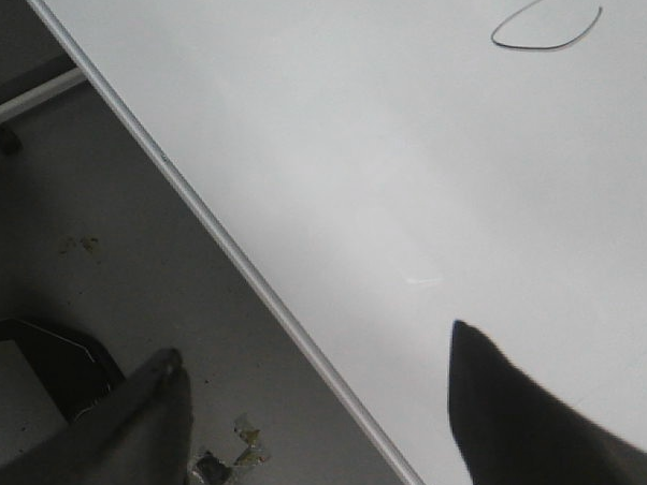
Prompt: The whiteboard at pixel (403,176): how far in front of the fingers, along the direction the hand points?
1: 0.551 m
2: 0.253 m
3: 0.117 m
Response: 2

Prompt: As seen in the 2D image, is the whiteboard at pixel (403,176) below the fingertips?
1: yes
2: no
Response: 2

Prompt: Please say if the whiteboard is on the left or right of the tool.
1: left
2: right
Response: 2

